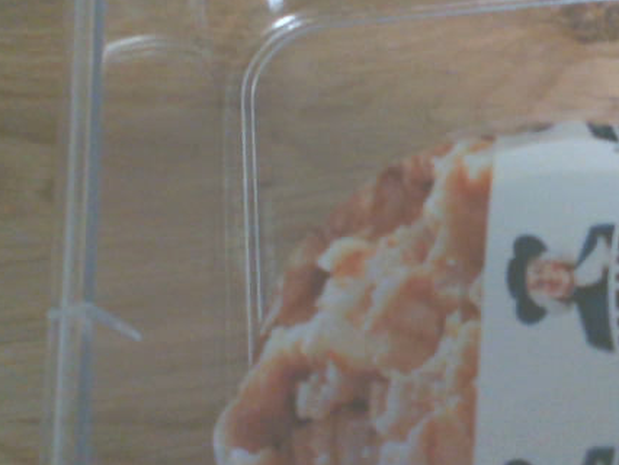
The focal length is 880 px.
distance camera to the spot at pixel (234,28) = 22.8 cm.
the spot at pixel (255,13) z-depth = 22.9 cm.
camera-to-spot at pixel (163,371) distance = 20.2 cm.
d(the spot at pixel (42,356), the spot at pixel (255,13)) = 9.9 cm.
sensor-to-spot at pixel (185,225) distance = 21.2 cm.
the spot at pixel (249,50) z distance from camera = 22.6 cm.
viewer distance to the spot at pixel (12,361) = 20.5 cm.
